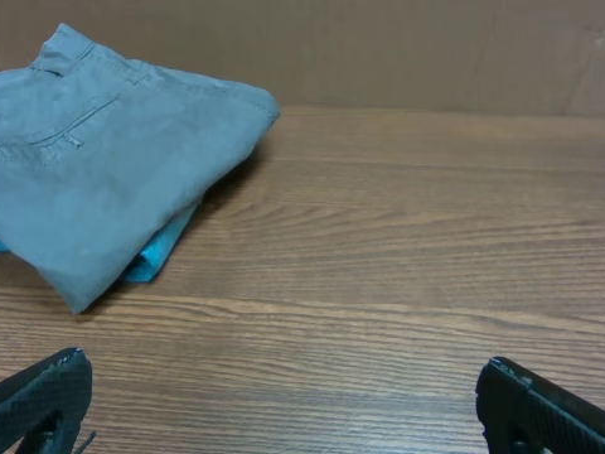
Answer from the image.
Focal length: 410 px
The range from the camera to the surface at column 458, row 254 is three hundred fifty-seven millimetres.
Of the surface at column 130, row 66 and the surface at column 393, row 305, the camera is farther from the surface at column 130, row 66.
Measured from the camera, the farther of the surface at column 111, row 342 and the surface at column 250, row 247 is the surface at column 250, row 247.
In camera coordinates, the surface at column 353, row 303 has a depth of three hundred seven millimetres.
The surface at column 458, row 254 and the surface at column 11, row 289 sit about three hundred fifty-nine millimetres from each other.
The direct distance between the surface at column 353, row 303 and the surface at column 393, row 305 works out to thirty millimetres.
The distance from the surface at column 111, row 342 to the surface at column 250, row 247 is one hundred thirty millimetres.
